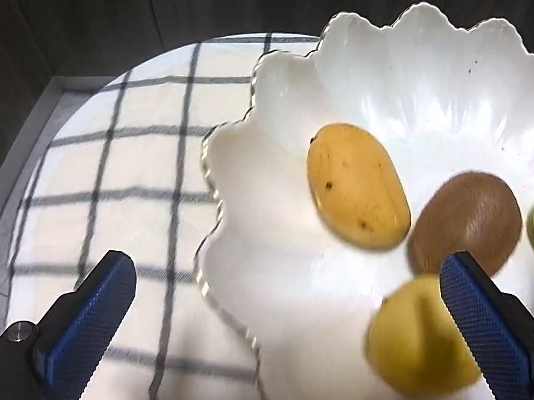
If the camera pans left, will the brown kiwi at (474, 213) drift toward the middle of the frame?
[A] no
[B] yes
[A]

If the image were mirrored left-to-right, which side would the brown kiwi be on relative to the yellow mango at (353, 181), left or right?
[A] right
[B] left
[B]

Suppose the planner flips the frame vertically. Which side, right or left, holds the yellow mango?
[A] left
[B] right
[B]

